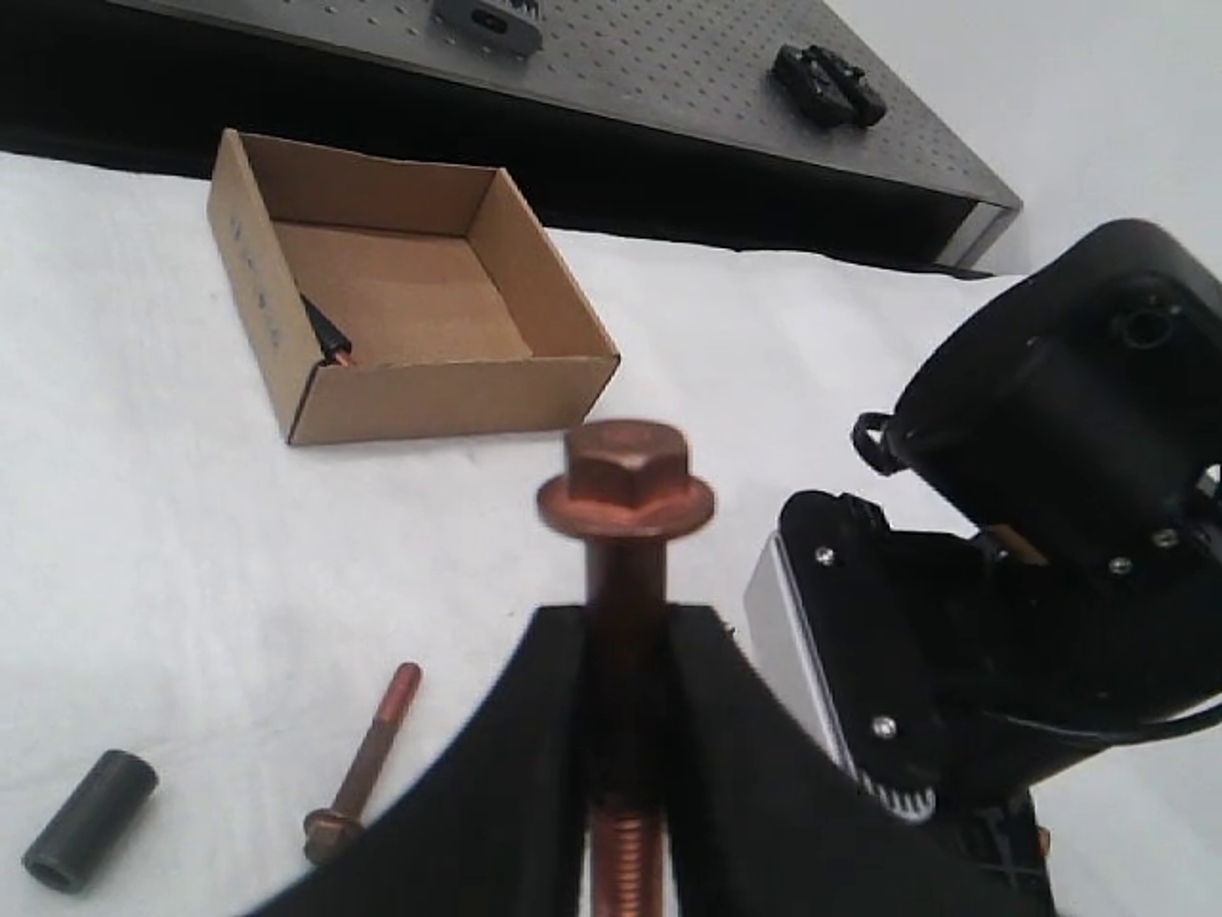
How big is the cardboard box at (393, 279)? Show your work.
Real size ≈ 15.6 cm
Opposite edges: (234, 289), (566, 269)
Size in the image = √((566 − 234)² + (289 − 269)²) = 333 px
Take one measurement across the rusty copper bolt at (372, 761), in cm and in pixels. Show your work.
Real size ≈ 6.7 cm
Opposite edges: (312, 860), (418, 687)
Size in the image = √((418 − 312)² + (860 − 687)²) = 203 px
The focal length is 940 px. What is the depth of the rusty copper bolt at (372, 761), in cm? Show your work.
Distance from the camera = focal length × real size / size in the image = 940 × 6.7 / 203 = 31.0 cm
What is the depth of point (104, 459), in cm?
35.0
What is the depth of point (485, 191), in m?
0.520
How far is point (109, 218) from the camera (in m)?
0.436
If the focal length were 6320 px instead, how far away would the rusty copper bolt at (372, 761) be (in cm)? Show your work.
Distance from the camera = focal length × real size / size in the image = 6320 × 6.7 / 203 = 208.6 cm
